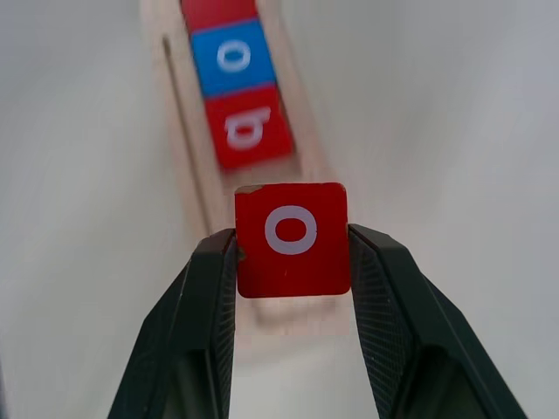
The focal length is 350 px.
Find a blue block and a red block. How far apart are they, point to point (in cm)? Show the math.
Blue block: pixel (231, 54), depth ≈ 15.7 cm
Red block: pixel (292, 224), depth ≈ 9.8 cm
Offset in the image plane ≈ 7.9 cm
Depth offset = 15.7 − 9.8 = 5.9 cm
Straight-line distance = √(offset in the image plane² + depth offset²) = √(7.9² + 5.9²) = 9.9 cm
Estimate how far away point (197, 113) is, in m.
0.15
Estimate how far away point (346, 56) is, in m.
0.17
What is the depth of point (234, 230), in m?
0.10
